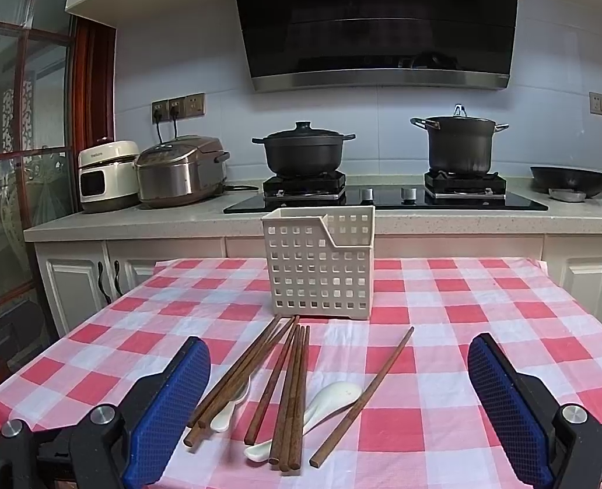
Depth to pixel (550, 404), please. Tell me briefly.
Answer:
69 mm or so.
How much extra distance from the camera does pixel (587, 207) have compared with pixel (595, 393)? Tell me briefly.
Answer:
Pixel (587, 207) sits 483 mm further back.
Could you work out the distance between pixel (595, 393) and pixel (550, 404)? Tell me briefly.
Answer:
Around 317 mm.
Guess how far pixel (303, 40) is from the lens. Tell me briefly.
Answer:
1043 mm or so.
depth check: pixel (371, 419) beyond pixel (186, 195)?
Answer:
no
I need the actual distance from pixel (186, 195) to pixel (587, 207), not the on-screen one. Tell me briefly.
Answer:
approx 1164 mm
